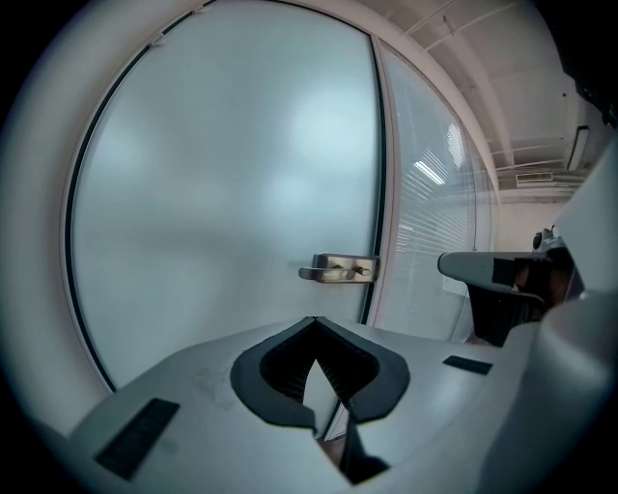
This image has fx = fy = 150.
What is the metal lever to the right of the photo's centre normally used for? Opening and closing a door
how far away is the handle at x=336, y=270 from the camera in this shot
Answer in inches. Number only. 12.9
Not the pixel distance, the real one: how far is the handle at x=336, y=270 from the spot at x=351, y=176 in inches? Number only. 9.4
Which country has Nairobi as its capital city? Kenya
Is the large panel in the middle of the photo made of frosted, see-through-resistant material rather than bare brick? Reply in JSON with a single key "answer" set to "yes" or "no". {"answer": "yes"}
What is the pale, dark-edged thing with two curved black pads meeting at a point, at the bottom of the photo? It is a gripper with two black-padded fingers.
